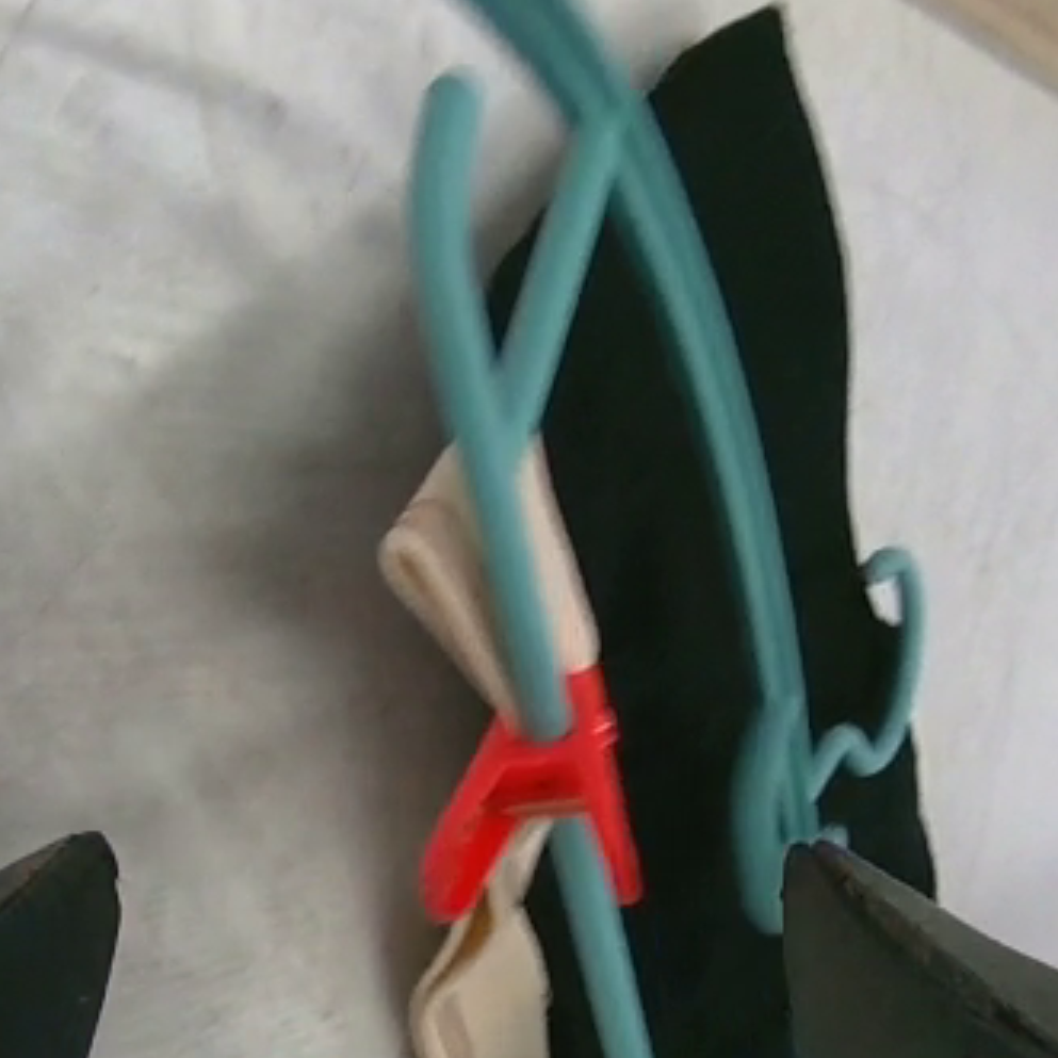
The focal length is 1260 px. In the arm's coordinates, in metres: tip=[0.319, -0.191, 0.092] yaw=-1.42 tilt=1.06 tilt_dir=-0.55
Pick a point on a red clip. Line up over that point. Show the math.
Red clip: pixel (586, 765)
Where the gripper would land: (104, 770)
Error right in the picture ≈ 0.029 m
Error up in the picture ≈ 0.007 m
Picture right, in the arm's axes = (cos(yaw), sin(yaw)) = (cos(-1.42), sin(-1.42)) = (0.150, -0.989)
Picture up, in the arm's axes = (-sin(yaw), cos(yaw)) = (0.989, 0.150)
Move = error right × picture right + error up × picture up = 0.029 × (0.150, -0.989) + 0.007 × (0.989, 0.150) = (0.011, -0.028) m
New position = tip + move = (0.319, -0.191) + (0.011, -0.028) = (0.330, -0.219) m
Distance to move = √(0.011² + (-0.028)²) = 0.030 m
Lined up already (within 0.02 m)? 0.030 ≥ 0.02, so no
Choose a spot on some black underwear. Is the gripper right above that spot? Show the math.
Black underwear: pixel (701, 519)
Where the gripper would land: (104, 770)
Error right in the picture ≈ 0.137 m
Error up in the picture ≈ 0.040 m
Picture right, in the arm's axes = (cos(yaw), sin(yaw)) = (cos(-1.42), sin(-1.42)) = (0.150, -0.989)
Picture up, in the arm's axes = (-sin(yaw), cos(yaw)) = (0.989, 0.150)
Move = error right × picture right + error up × picture up = 0.137 × (0.150, -0.989) + 0.040 × (0.989, 0.150) = (0.060, -0.129) m
New position = tip + move = (0.319, -0.191) + (0.060, -0.129) = (0.379, -0.320) m
Distance to move = √(0.060² + (-0.129)²) = 0.142 m
Lined up (within 0.02 m)? 0.142 ≥ 0.02, so no
